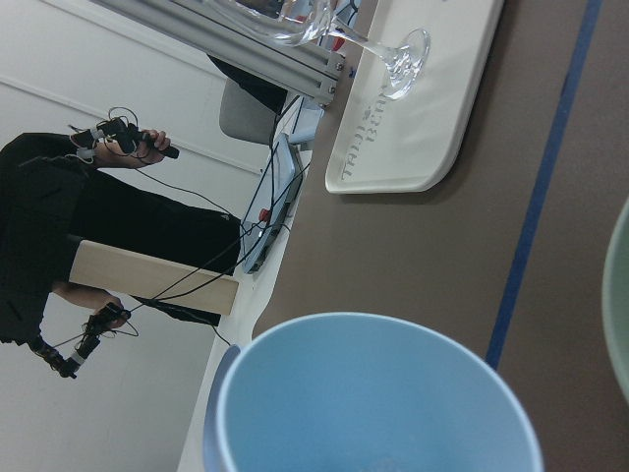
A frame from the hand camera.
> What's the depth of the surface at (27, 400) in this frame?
214.2 centimeters
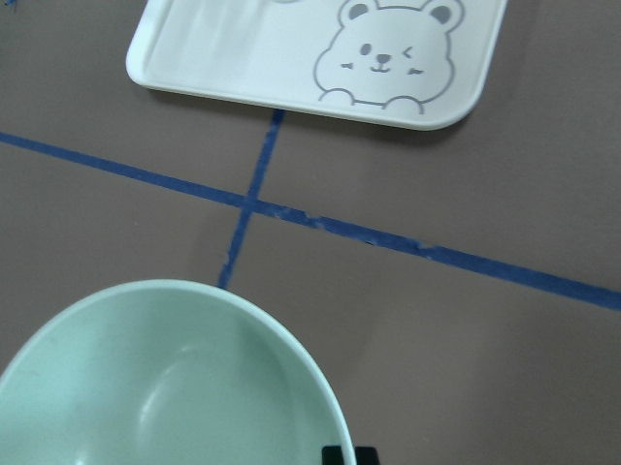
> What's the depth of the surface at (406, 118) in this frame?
29.9 centimeters
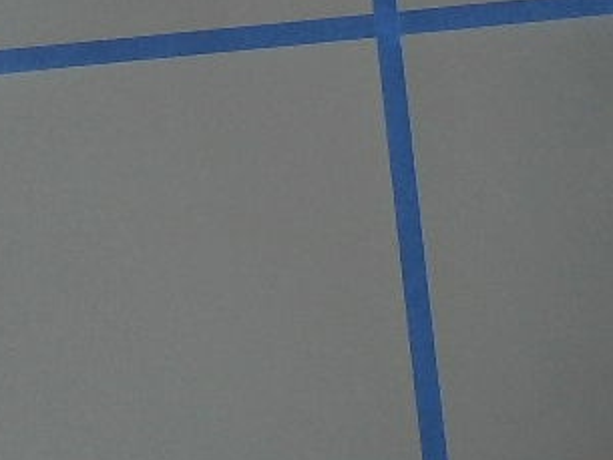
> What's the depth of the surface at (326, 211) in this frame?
38.0 centimeters
